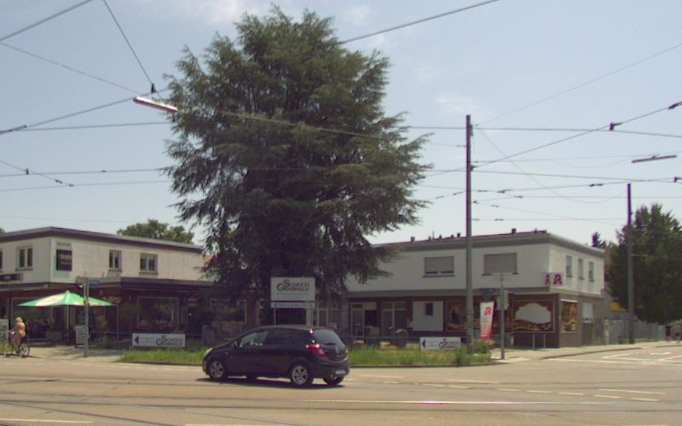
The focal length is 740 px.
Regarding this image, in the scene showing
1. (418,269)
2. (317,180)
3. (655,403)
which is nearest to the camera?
(655,403)

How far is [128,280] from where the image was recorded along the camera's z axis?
41686mm

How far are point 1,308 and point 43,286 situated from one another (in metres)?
9.48

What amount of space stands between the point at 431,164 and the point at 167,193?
48.2ft

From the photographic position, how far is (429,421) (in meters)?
11.1

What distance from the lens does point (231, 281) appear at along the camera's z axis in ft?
137

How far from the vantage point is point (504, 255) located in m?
50.9

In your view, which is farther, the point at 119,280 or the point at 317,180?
the point at 119,280

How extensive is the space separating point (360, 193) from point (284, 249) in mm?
5922

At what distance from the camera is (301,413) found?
11.7 metres

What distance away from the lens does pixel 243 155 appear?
3703 cm

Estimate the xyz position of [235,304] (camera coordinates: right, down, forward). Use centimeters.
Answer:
(-607, 512, 4268)

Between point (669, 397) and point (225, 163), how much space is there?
2868 centimetres

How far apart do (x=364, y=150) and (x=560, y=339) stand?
67.8 ft

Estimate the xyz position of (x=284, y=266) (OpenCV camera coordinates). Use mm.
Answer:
(-3175, 2927, 41791)

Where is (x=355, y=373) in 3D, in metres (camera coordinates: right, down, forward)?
(0.32, 3.49, 16.71)

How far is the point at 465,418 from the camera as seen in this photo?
11.6 meters

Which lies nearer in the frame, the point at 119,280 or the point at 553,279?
the point at 119,280

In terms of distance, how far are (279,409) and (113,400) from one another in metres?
3.30

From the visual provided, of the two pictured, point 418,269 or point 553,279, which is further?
point 418,269

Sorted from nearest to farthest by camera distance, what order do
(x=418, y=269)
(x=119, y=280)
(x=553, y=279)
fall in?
(x=119, y=280), (x=553, y=279), (x=418, y=269)

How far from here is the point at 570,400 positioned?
15.8m

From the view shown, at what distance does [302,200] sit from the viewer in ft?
143
